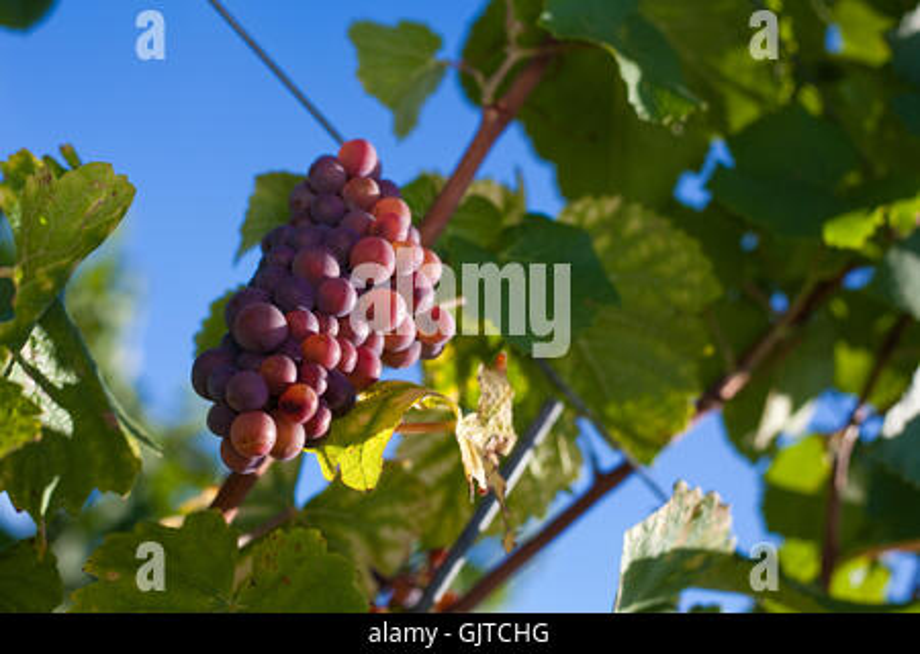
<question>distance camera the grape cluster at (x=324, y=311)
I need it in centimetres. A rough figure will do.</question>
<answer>38 centimeters</answer>
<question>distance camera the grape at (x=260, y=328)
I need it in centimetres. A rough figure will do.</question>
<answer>37 centimeters</answer>
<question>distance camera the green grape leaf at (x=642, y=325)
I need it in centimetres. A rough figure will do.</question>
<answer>54 centimeters</answer>
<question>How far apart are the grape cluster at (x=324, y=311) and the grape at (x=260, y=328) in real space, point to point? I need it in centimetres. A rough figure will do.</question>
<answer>2 centimeters</answer>
